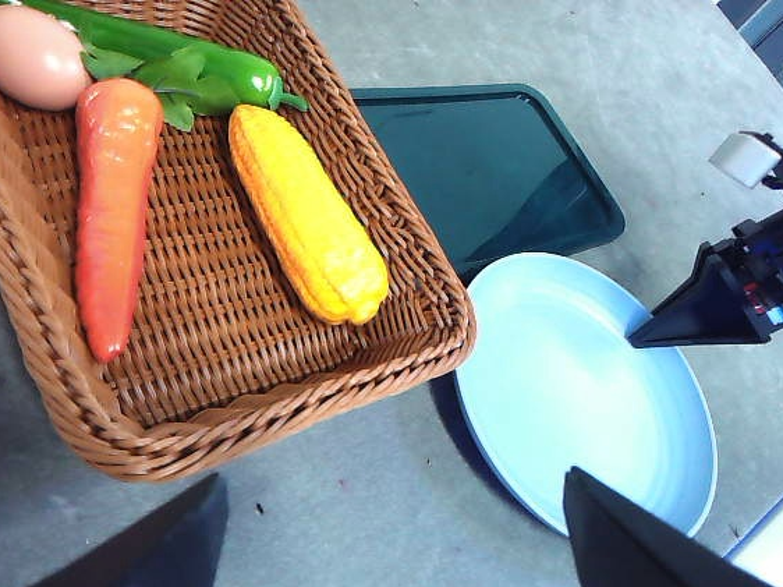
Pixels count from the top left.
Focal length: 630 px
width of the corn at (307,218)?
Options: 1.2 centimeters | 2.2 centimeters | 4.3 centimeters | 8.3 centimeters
4.3 centimeters
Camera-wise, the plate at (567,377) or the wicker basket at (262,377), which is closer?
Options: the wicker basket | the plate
the wicker basket
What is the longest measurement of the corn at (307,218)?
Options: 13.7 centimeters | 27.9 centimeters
13.7 centimeters
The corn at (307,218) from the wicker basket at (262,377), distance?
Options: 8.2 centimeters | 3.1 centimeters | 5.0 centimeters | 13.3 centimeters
8.2 centimeters
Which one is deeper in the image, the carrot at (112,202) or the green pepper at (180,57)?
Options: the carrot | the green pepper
the green pepper
